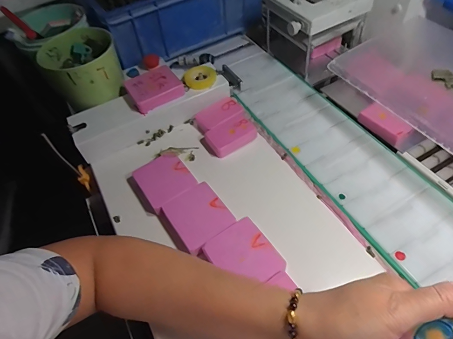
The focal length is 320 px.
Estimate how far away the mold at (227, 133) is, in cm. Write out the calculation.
Opposite edges: (208, 147), (252, 123)
True size: about 7.6 cm
Size in the image = sqrt((252 - 208)^2 + (147 - 123)^2) = 50 px
Distance from the camera = focal length * true size / size in the image = 320 * 7.6 / 50 = 48.6 cm
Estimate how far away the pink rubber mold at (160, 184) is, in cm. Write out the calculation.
Opposite edges: (143, 195), (184, 164)
True size: about 7.2 cm
Size in the image = sqrt((184 - 143)^2 + (195 - 164)^2) = 51 px
Distance from the camera = focal length * true size / size in the image = 320 * 7.2 / 51 = 45.2 cm
